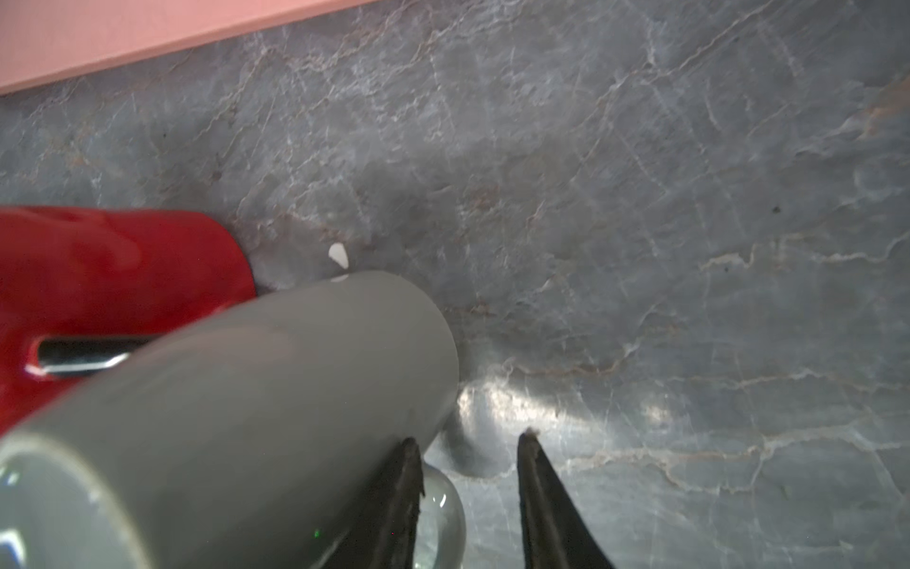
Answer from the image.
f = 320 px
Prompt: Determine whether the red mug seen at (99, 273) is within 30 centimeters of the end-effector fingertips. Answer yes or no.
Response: yes

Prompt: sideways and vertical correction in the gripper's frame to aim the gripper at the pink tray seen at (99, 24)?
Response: left: 19.8 centimeters, up: 12.2 centimeters

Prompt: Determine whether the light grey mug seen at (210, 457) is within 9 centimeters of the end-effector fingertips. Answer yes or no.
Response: yes

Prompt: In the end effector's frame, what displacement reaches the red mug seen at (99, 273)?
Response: left: 12.6 centimeters, up: 3.7 centimeters, forward: 3.9 centimeters

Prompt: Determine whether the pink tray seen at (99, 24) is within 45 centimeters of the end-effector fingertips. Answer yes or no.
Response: yes

